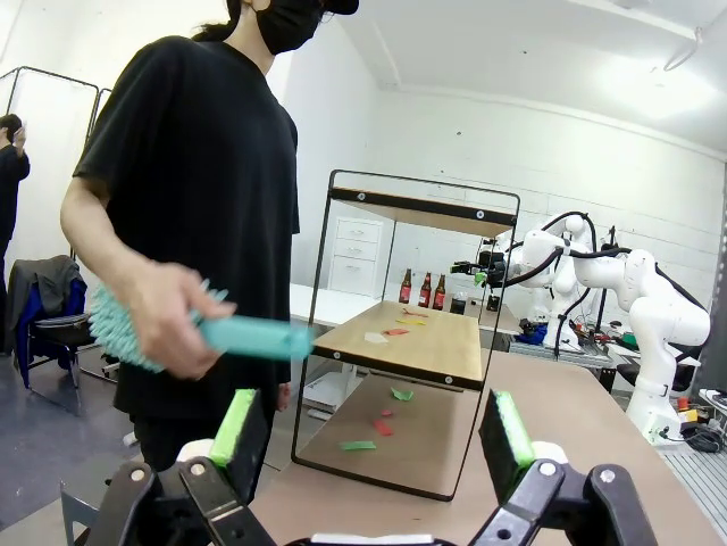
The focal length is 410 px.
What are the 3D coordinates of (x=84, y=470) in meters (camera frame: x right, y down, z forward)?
(-0.807, 0.539, 0.879)

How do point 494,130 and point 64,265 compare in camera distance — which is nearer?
point 64,265

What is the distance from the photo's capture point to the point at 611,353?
2137mm

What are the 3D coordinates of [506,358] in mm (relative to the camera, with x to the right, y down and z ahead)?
(391, 227, 1128)

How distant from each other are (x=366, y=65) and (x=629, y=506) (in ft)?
13.810

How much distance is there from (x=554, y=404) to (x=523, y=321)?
5.621ft

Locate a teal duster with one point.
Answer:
(257, 334)

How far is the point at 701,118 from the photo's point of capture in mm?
2926

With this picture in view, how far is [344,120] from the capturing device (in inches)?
136.49

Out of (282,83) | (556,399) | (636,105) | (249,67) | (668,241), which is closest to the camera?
(249,67)

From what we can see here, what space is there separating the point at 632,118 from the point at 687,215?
3.948 ft

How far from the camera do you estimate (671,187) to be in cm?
349.5

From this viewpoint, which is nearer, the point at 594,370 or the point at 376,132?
the point at 594,370

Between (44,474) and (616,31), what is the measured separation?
170.72 inches

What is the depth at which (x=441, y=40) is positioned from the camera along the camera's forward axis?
3.099m

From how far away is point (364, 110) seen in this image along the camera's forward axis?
12.600 feet

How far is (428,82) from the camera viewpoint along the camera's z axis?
12.674ft

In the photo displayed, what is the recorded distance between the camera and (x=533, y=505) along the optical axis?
3.51 inches
